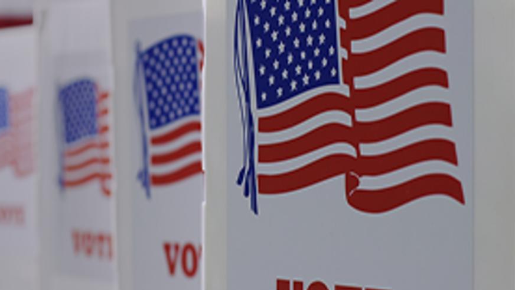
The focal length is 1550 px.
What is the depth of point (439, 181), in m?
1.168
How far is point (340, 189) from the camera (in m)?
1.230
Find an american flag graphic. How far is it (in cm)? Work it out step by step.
Location: (170, 110)
Endpoints: (167, 184), (173, 36)
Span in pixels = √((173 - 167)² + (184 - 36)²) = 148 px
Actual span ≈ 14.6 cm
Depth = focal length · actual span / span in pixels = 1550 · 14.6 / 148 = 152.9 cm
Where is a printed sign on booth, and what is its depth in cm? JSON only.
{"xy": [168, 168], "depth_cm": 154.3}
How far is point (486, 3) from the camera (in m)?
1.132
